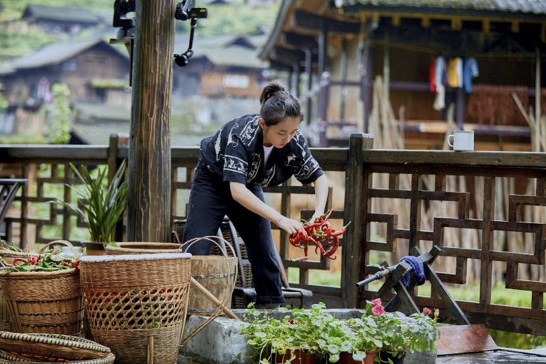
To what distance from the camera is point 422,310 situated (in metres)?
5.08

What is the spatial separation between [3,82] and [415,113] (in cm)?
3805

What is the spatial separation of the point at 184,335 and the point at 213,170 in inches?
40.2

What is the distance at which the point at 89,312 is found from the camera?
341 cm

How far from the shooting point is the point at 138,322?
133 inches

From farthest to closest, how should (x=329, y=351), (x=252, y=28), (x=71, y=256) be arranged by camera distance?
(x=252, y=28), (x=71, y=256), (x=329, y=351)

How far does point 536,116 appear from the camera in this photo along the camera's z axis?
11.5m

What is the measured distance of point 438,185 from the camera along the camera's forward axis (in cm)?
495

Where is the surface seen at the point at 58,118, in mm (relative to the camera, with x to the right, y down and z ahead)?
(-7818, -2316, 26484)

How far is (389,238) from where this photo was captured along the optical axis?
514cm

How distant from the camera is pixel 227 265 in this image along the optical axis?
13.3ft

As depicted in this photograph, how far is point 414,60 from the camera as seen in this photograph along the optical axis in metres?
14.6

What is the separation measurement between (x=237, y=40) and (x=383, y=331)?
155 feet

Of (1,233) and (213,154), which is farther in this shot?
(1,233)

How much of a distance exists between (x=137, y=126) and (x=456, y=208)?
5.94m

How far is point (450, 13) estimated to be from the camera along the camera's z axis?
12.2 m

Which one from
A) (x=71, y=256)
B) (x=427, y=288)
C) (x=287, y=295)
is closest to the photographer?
(x=71, y=256)

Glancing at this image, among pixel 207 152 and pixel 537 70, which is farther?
pixel 537 70

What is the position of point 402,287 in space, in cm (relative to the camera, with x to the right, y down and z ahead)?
(75, 61, 422)

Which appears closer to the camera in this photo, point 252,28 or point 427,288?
point 427,288

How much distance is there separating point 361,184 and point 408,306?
1292 millimetres

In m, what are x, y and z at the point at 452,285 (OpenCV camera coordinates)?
(2.48, 1.42, 10.03)

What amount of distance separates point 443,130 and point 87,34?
53018 mm
